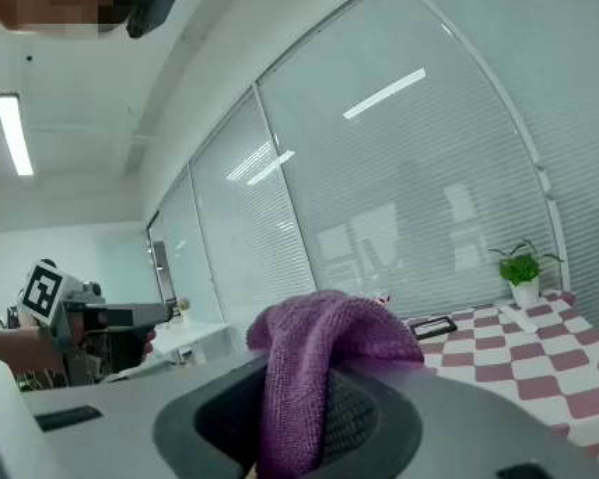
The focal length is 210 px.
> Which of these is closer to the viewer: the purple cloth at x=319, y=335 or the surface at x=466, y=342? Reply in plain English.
Pretty sure it's the purple cloth at x=319, y=335.
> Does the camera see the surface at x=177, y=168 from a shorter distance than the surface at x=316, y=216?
Nope
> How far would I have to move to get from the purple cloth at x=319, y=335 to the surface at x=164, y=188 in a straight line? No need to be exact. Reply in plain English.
Roughly 2.9 metres.
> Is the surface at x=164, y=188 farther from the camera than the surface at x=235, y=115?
Yep
